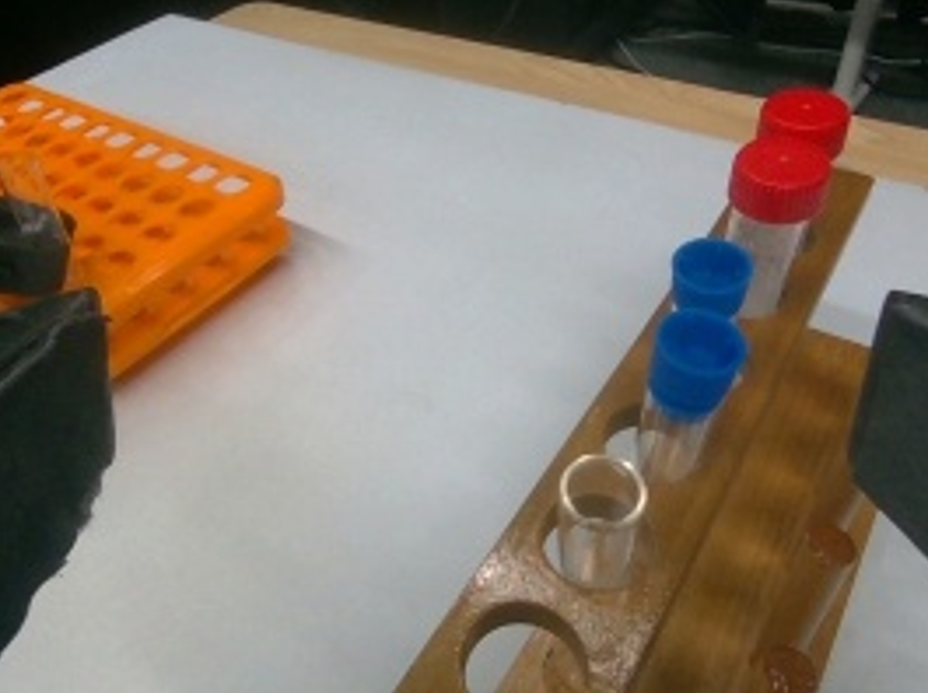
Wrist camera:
If the orange rack at (173, 208) were knocked straight sideways toward the farther of the photo's left and right edges, which edge would it head for, right or left? Right
After a horizontal flip of this frame, like a selfie preview, where would the blue cap at (698, 355) appear: right or left? Left
